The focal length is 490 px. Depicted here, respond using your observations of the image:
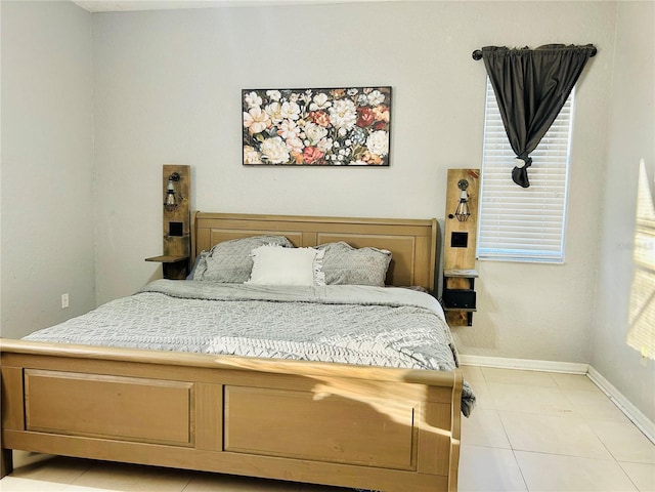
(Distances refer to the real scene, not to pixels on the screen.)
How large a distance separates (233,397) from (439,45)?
2.91m

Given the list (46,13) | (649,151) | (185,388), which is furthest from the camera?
(46,13)

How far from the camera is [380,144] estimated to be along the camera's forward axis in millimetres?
3715

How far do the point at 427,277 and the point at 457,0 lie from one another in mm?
2023

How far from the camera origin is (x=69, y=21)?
3752mm

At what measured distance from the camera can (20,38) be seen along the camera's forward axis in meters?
3.29

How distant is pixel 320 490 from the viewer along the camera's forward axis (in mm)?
2125

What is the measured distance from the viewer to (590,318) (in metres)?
3.62

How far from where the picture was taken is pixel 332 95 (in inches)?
147

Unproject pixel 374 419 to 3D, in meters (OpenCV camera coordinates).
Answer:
(0.18, 0.68, 1.92)

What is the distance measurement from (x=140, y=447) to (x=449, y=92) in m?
3.04

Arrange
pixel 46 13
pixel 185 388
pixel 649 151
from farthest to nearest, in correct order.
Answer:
pixel 46 13, pixel 649 151, pixel 185 388

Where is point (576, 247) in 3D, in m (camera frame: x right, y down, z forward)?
(1.82, 0.01, 3.60)

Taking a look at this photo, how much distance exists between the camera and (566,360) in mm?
3670

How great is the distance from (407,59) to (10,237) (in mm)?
3040

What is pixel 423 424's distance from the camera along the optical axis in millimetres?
1886

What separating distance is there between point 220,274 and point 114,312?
0.97 metres

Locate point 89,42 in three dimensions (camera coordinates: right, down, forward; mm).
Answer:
(-1935, -1652, 4000)

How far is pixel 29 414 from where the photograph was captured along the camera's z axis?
2.14 meters

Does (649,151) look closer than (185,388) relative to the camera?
No

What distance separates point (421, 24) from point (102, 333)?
2997 mm

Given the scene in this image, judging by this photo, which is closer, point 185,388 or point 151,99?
point 185,388

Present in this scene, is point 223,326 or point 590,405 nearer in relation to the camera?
point 223,326
